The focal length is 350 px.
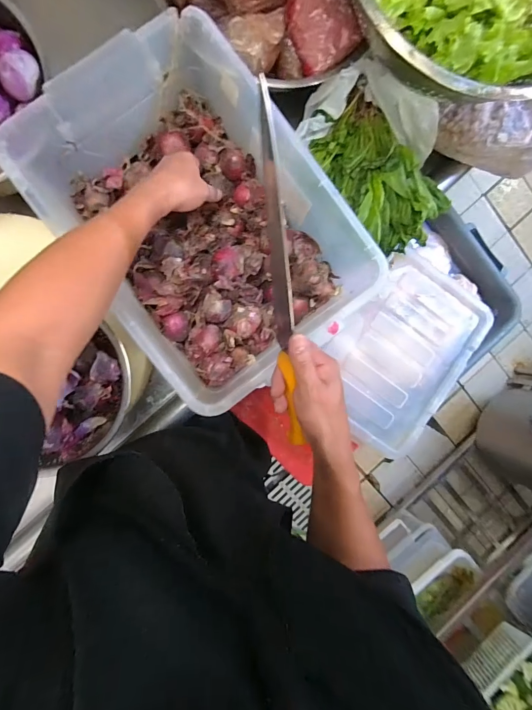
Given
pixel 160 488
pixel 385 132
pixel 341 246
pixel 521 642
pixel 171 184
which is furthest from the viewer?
pixel 521 642

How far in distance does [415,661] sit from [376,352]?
579mm

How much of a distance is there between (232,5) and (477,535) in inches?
78.24

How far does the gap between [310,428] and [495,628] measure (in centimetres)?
113.8

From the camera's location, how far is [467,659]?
103.2 cm

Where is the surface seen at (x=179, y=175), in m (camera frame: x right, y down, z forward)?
(-0.106, -0.218, 0.429)

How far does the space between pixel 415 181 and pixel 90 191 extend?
1.702 ft

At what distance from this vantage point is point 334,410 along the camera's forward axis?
36.2cm

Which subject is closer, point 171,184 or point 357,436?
point 171,184

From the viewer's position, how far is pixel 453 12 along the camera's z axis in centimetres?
44.0

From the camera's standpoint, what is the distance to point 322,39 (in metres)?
0.478

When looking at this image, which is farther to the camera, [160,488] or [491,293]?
[491,293]

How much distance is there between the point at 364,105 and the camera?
0.578 m

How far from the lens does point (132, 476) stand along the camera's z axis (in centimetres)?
30.0

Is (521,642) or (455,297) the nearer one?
(455,297)

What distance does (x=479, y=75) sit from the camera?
1.421ft

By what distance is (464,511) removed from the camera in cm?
151.9

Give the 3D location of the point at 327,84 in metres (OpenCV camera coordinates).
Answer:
(0.094, -0.407, 0.532)

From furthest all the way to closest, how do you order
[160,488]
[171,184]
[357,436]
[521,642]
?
[521,642]
[357,436]
[171,184]
[160,488]

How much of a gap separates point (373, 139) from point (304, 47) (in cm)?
16.1

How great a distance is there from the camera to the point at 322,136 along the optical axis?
1.896 feet

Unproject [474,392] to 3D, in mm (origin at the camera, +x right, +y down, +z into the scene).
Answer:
(971, 174, 1626)

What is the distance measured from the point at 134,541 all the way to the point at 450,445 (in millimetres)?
1604
